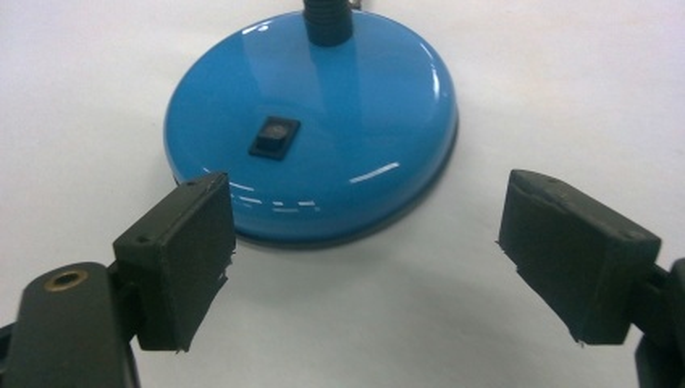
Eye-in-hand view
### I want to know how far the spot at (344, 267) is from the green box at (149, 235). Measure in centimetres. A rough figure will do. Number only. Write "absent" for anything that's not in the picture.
absent

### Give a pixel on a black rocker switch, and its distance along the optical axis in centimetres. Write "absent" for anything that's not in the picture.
(275, 136), 15 centimetres

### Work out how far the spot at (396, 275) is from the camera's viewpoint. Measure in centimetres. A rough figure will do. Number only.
14

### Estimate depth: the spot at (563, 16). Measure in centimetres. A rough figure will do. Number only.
22

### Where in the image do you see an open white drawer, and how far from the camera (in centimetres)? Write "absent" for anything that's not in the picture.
absent

